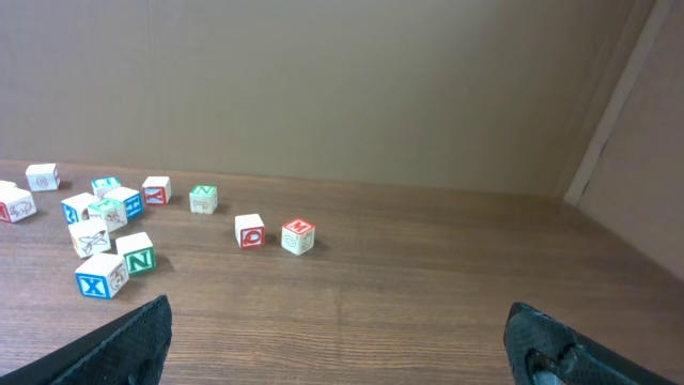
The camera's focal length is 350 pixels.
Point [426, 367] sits 302 millimeters from the camera.
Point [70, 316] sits 307 millimeters from the camera.
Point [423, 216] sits 556 millimeters from the camera.
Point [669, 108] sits 526 millimeters from the camera.
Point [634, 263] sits 501 millimeters from the camera.
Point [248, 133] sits 592 millimeters from the camera.
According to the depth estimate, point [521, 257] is 480 millimeters from the camera.
